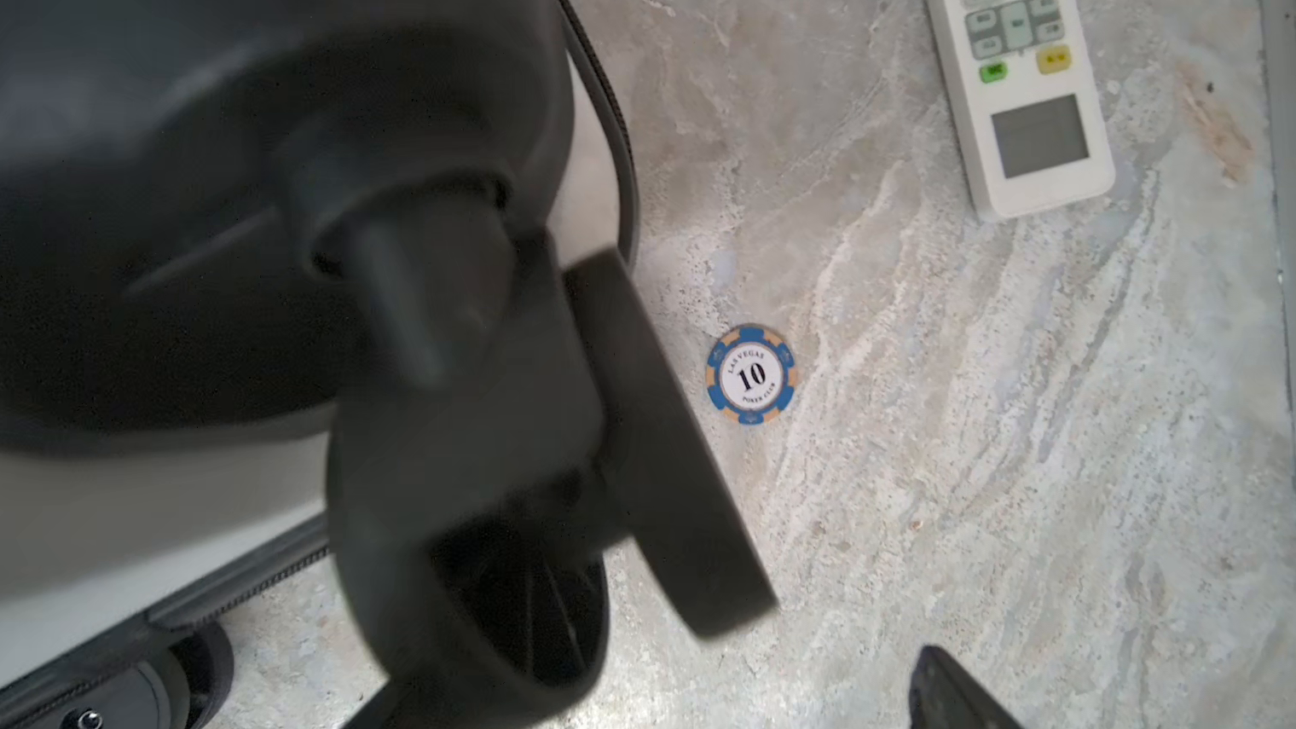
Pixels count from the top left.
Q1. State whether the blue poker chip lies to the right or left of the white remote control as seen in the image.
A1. left

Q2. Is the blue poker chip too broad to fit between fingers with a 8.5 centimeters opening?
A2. Nope.

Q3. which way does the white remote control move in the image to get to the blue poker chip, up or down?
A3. down

